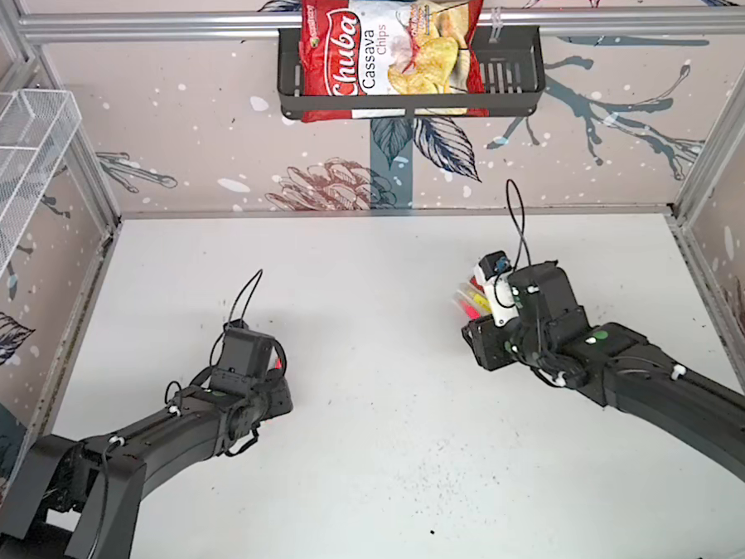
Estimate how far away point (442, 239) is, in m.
1.208
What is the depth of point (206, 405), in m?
0.658
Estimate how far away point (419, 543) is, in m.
0.836
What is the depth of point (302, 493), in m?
0.869
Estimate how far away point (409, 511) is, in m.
0.859
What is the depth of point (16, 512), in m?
0.456
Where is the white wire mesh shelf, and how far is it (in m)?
(17, 152), 0.892 m
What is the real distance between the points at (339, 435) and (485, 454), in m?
0.227
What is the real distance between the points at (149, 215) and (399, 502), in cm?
78.7
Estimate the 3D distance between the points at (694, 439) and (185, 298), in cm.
83.8
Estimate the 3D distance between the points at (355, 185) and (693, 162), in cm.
66.9
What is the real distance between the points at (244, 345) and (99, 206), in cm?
65.7
